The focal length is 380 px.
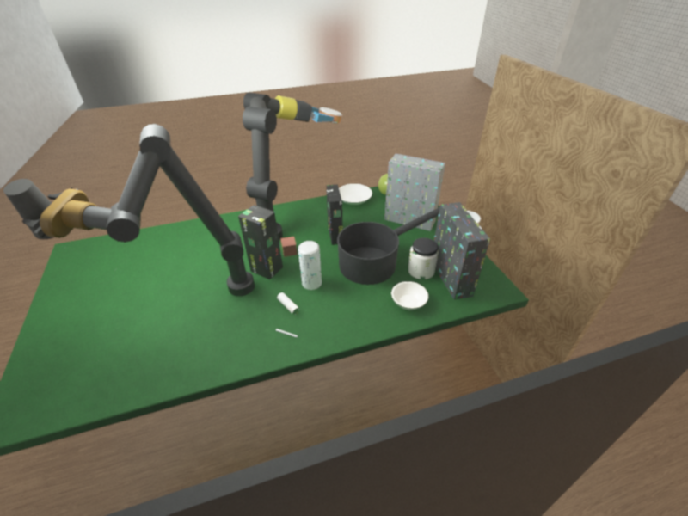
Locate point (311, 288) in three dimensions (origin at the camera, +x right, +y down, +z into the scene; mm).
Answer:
(-87, 83, 1040)

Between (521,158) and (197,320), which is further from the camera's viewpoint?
(521,158)

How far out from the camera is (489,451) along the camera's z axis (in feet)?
1.994

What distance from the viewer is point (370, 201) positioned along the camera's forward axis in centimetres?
138.7

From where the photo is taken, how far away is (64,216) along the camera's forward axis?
0.721 meters

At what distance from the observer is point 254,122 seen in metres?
1.003

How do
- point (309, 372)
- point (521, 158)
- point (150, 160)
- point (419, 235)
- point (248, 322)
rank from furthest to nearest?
point (309, 372) → point (521, 158) → point (419, 235) → point (248, 322) → point (150, 160)

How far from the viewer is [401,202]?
1230 mm

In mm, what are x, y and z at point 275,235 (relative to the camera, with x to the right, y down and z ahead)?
(-184, -61, 1033)

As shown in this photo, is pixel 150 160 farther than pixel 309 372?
No

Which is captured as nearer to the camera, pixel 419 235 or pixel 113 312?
pixel 113 312

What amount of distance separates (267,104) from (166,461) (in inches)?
53.97

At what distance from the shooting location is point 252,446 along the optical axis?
4.972 feet

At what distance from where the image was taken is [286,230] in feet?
4.136

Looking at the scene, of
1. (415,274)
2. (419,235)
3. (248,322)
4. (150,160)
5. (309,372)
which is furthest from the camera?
(309,372)

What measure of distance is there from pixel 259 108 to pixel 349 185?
49.4 cm

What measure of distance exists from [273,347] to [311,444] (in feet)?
2.660

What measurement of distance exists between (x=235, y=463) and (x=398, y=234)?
109.4 centimetres

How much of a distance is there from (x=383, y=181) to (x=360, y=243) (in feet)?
1.044

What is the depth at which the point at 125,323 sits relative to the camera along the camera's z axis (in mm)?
965

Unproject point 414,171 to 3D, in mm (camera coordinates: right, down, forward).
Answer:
(209, -258, 1145)

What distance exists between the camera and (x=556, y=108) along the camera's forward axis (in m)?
1.136

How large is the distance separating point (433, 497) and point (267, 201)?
2.732 ft
